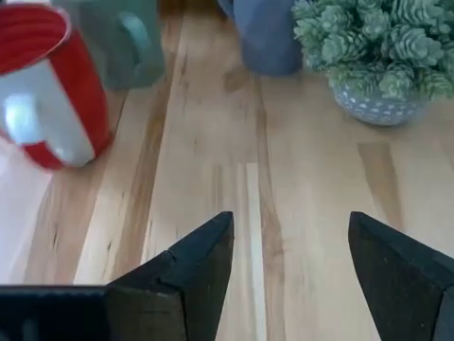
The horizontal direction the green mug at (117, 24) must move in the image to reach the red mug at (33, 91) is left.
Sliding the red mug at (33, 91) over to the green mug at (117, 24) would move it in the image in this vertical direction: up.
